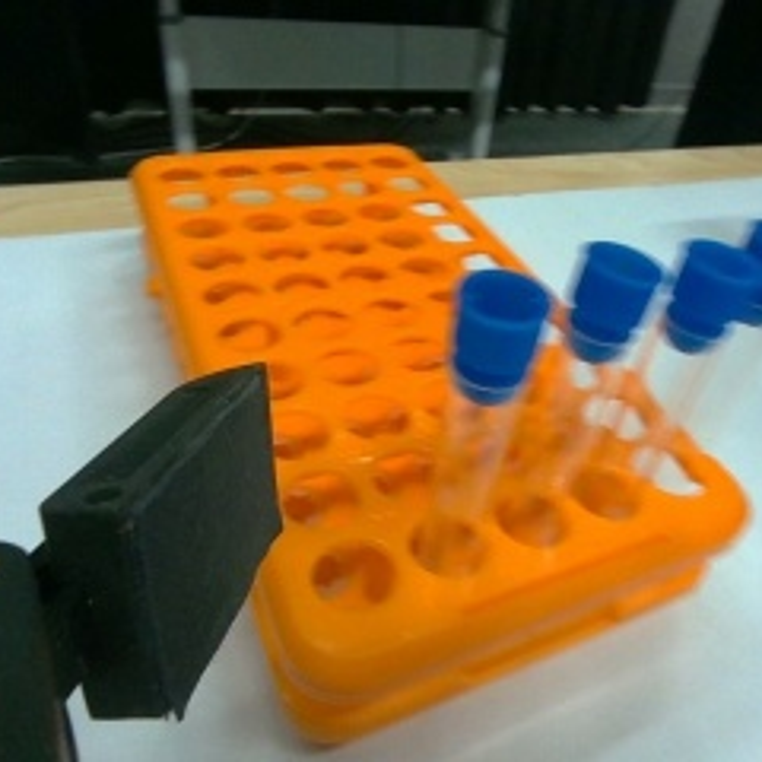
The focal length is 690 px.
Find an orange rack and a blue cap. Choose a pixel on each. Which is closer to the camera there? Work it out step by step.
Orange rack: at (315, 242), depth ≈ 25.1 cm
Blue cap: at (503, 296), depth ≈ 11.5 cm
Comparison: 11.5 < 25.1
Answer: blue cap
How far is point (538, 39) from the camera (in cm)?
225.0
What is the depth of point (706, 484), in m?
0.184
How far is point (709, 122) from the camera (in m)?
1.503
